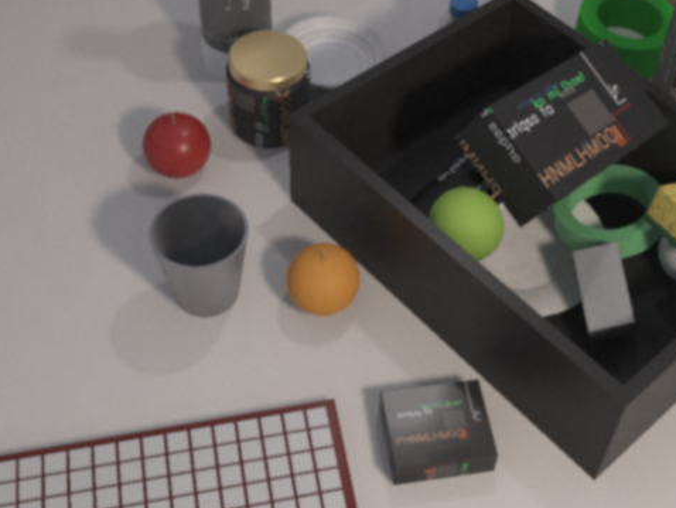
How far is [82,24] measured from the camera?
1.227 metres

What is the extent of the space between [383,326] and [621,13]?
520mm

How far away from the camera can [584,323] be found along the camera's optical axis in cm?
97.9

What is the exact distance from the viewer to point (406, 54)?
103.0 centimetres

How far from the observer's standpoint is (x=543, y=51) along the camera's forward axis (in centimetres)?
109.4

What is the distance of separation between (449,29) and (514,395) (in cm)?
37.4

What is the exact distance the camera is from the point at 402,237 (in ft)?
3.041

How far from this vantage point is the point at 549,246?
103.0 cm

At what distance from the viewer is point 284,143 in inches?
43.47

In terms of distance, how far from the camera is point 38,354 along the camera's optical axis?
37.68 inches

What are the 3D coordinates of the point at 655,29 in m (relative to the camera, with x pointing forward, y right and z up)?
(1.210, 0.369, 0.261)

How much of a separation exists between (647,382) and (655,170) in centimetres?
32.0

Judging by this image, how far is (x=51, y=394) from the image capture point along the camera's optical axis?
0.933 meters

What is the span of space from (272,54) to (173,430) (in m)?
0.384

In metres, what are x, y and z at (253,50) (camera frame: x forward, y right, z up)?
(1.063, -0.083, 0.202)

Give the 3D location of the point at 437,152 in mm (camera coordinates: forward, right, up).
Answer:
(1111, 104, 106)
